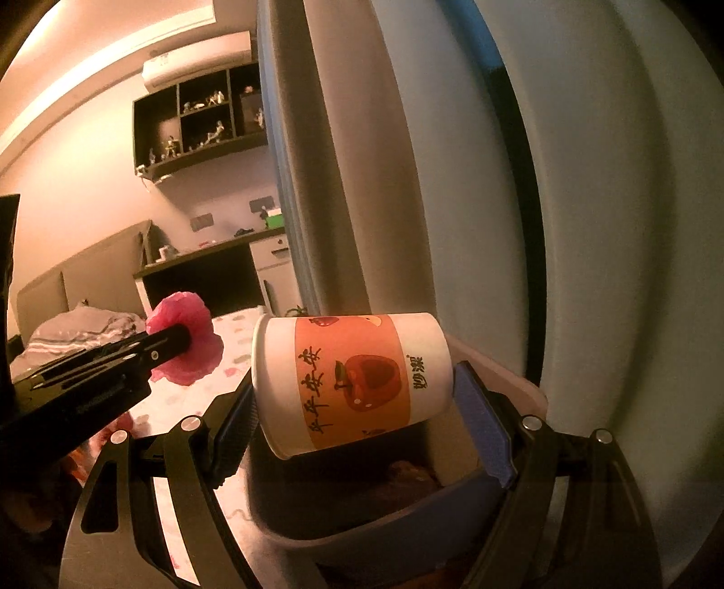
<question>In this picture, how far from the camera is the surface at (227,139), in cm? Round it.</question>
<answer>142 cm</answer>
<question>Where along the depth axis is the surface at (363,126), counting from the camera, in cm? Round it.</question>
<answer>28 cm</answer>
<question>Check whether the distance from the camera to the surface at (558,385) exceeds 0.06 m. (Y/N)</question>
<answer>Y</answer>
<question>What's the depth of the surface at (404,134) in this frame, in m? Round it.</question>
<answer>0.26 m</answer>
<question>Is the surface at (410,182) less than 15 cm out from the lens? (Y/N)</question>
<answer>N</answer>
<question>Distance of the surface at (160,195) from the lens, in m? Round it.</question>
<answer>1.51 m</answer>
